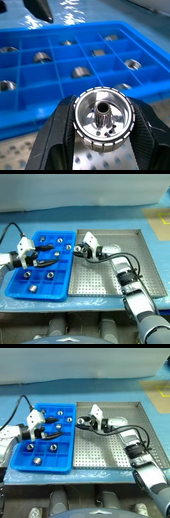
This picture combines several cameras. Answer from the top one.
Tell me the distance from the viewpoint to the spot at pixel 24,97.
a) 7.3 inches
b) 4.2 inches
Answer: a) 7.3 inches
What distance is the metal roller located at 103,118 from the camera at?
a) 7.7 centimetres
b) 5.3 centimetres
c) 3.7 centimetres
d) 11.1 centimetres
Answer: a) 7.7 centimetres
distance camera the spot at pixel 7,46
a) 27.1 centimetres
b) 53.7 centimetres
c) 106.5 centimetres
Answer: a) 27.1 centimetres
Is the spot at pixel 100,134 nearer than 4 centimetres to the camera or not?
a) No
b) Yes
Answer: a) No
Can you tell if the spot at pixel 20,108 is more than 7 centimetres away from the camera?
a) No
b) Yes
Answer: b) Yes
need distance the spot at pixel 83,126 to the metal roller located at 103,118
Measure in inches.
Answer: 0.5 inches.
